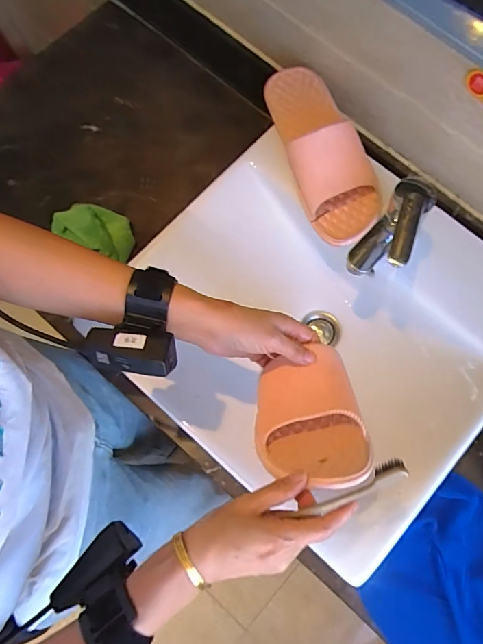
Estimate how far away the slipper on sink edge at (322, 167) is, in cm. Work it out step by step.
Edges: (294, 66), (356, 239)
Physical span ≈ 23.6 cm
Apparent span = √((356 - 294)² + (239 - 66)²) = 184 px
Focal length ≈ 440 px
Depth = focal length · physical span / apparent span = 440 · 23.6 / 184 = 56.4 cm
